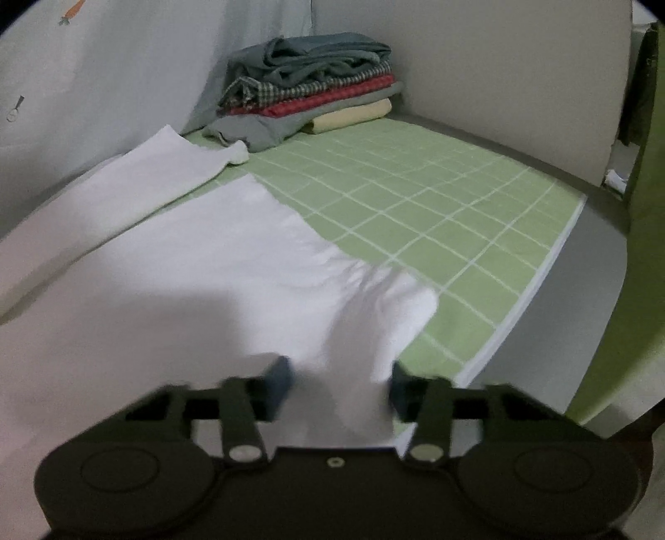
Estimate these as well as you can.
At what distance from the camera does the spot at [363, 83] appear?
I'd estimate 17.6 in.
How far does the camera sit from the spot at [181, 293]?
I'd say 8.3 in.
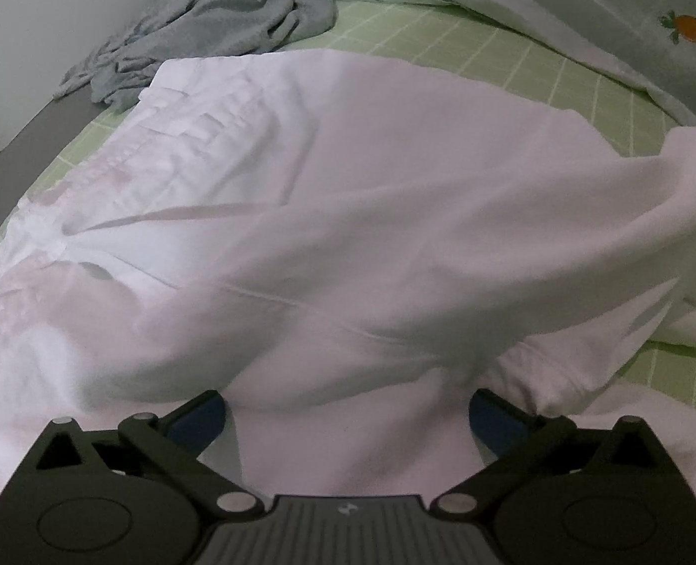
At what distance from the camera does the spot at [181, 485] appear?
I'd estimate 2.4 in.
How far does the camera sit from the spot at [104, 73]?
I'd say 10.7 in.
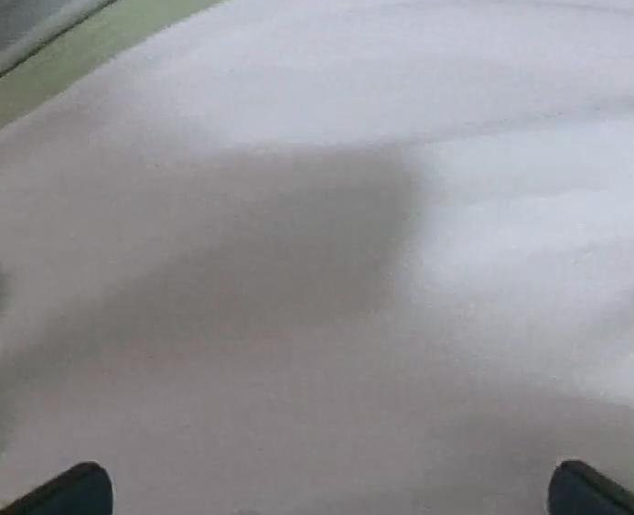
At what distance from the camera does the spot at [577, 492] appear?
I'd estimate 4.3 in.
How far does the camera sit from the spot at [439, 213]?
I'd say 8.6 in.
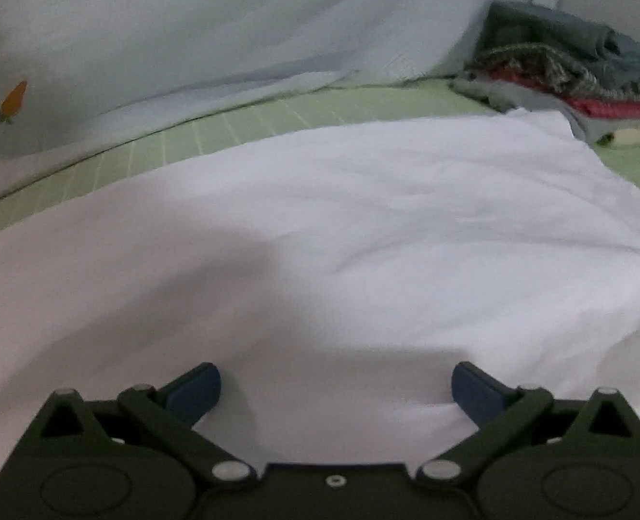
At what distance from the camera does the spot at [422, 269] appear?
I'd estimate 7.8 in.
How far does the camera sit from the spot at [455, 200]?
I'd say 9.8 in.
